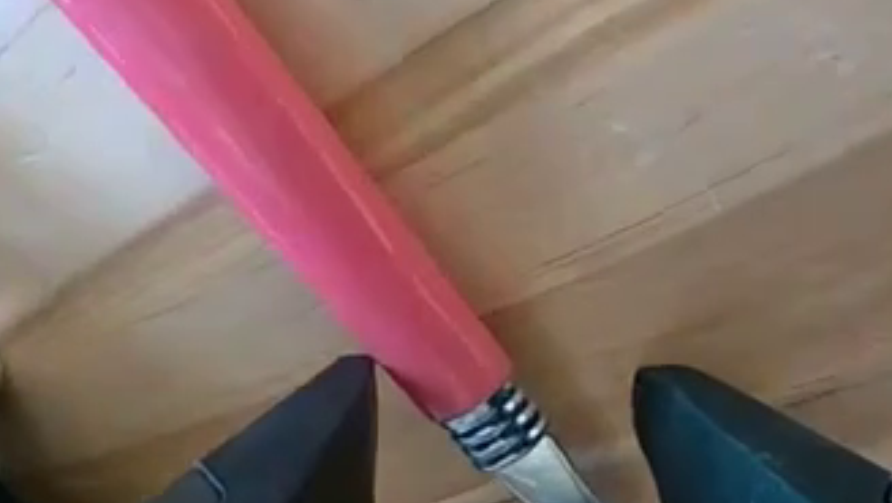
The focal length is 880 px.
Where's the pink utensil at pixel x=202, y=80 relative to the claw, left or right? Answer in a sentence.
From the hand's current position, the pink utensil at pixel x=202, y=80 is to the left.

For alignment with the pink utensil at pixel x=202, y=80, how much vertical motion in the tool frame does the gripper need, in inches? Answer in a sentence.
In the gripper's frame, the pink utensil at pixel x=202, y=80 sits relative to its pointing line, up or down, at 1.6 inches up.

